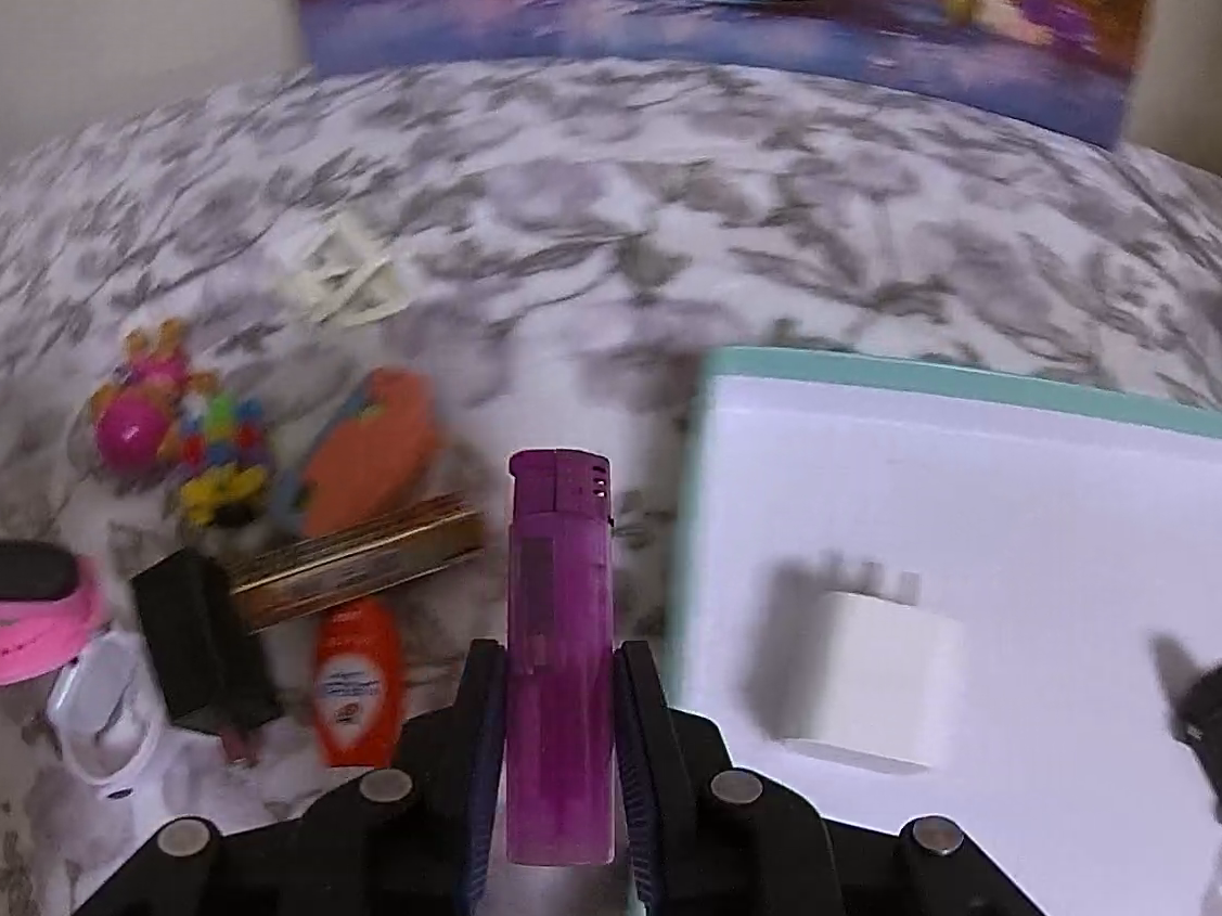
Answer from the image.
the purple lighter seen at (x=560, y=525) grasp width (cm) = 2
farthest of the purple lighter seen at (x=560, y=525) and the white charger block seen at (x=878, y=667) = white charger block
